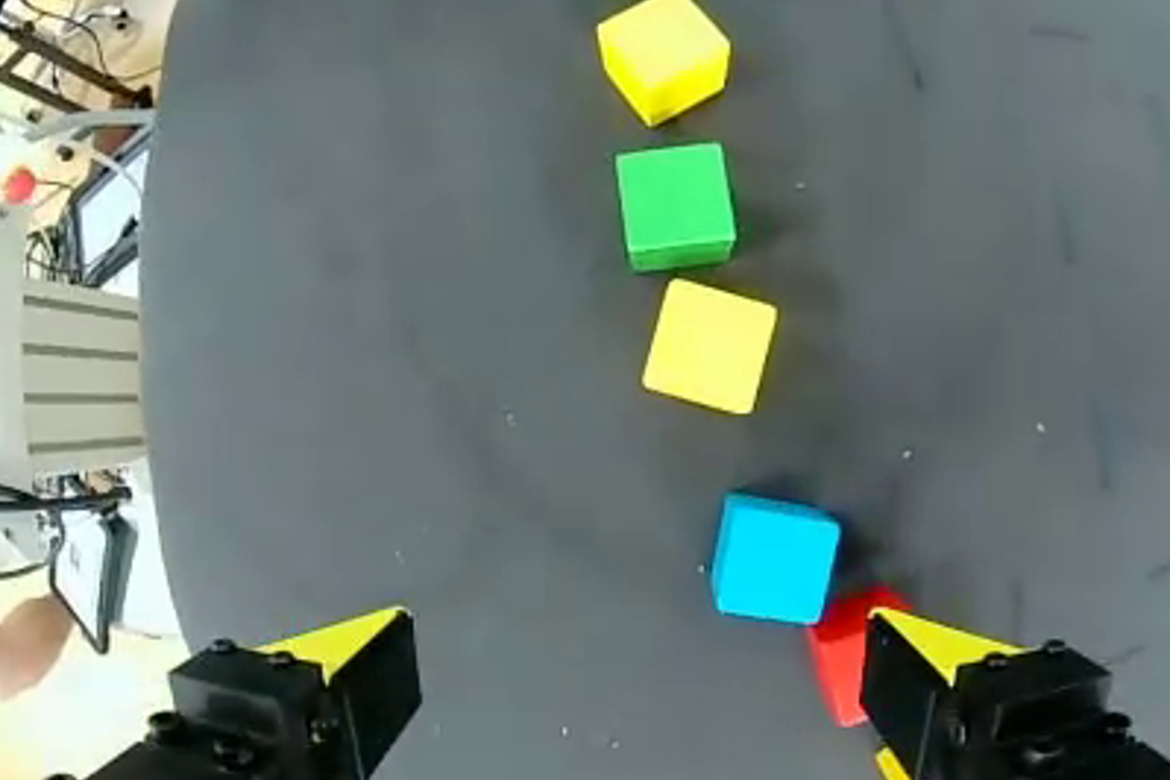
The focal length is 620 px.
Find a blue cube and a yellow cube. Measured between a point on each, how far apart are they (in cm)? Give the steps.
Blue cube: pixel (775, 552), depth ≈ 16.3 cm
Yellow cube: pixel (711, 347), depth ≈ 16.1 cm
Difference across the image ≈ 5.8 cm
Depth difference = 16.3 - 16.1 = 0.2 cm
Distance = sqrt(difference across the image^2 + depth difference^2) = sqrt(5.8^2 + 0.2^2) = 5.8 cm
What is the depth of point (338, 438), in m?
0.195
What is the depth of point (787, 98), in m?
0.192
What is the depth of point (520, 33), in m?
0.194
